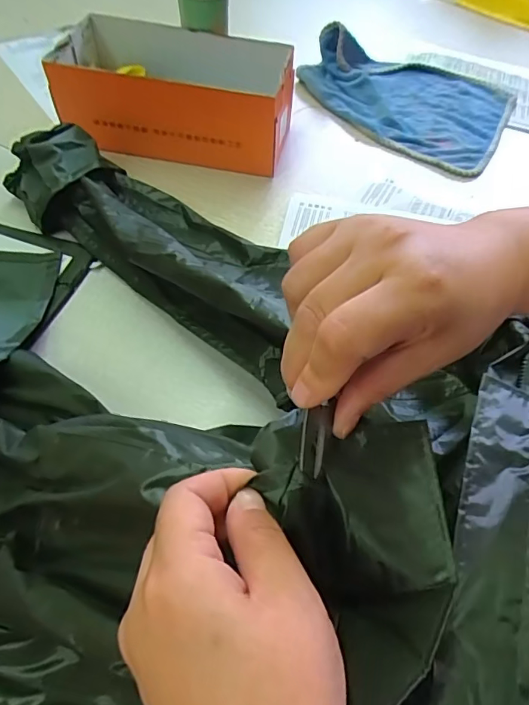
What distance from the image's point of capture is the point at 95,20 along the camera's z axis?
667mm

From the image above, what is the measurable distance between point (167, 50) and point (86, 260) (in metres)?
0.36

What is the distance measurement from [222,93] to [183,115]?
0.07m

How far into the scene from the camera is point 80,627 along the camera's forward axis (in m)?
0.24

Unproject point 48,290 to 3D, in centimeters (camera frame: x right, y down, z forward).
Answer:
(-23.4, -6.7, 53.2)

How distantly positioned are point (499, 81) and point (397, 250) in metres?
0.96

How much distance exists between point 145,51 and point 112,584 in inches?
28.19

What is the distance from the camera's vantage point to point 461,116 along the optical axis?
2.649 feet

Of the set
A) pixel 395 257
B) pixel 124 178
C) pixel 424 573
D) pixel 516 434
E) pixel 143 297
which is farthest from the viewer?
pixel 124 178

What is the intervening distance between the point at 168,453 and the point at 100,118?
21.81 inches

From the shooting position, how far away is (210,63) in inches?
27.30

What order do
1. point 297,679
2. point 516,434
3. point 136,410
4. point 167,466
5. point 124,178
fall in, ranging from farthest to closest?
1. point 124,178
2. point 136,410
3. point 516,434
4. point 167,466
5. point 297,679

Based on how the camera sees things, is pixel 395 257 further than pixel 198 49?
No

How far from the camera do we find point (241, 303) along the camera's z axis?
415 mm

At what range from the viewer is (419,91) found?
83.4cm

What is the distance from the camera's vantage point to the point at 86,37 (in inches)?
25.63

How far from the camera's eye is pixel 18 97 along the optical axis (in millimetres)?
759

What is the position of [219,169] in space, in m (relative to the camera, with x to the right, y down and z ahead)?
(-0.064, -0.259, 0.680)

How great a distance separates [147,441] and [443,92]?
2.844 ft

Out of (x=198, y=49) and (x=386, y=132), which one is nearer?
(x=198, y=49)

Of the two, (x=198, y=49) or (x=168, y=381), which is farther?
(x=198, y=49)

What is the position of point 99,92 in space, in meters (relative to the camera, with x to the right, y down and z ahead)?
(-0.207, -0.327, 0.609)

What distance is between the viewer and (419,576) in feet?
0.68
